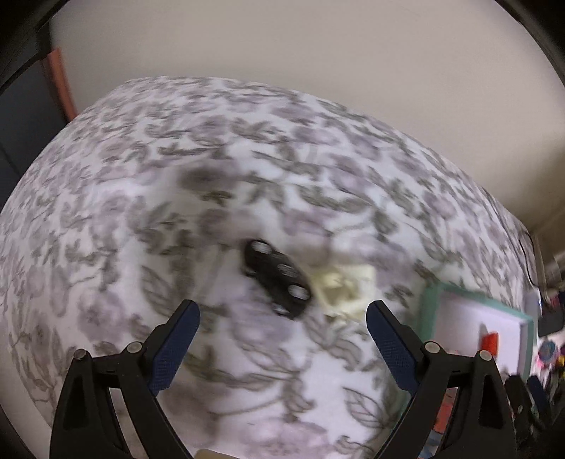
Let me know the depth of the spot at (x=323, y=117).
approx. 311 mm

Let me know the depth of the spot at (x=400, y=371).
approx. 67 mm

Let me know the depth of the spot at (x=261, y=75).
approx. 357 mm

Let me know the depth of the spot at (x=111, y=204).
approx. 200 mm

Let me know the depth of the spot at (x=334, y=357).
approx. 158 mm

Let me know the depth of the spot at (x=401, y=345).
approx. 70 mm

